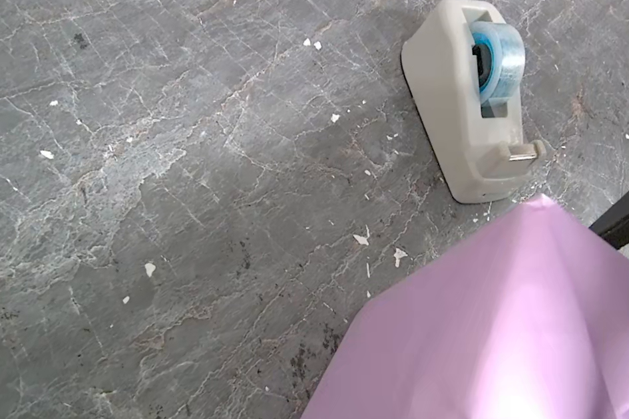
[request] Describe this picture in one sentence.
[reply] A beige dispenser holding a roll of clear tape sits on a grey marbled surface scattered with small white flakes, with a shiny pinkish-purple sheet-like object in the lower right.
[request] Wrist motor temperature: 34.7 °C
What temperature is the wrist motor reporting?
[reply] The wrist motor is reporting 34.7 °C.
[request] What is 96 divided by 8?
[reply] It's 12
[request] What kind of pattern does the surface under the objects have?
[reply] Marble-like, with pale veins
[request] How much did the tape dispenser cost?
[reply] The photo can't show that.
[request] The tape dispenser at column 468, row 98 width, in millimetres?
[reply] 64 mm
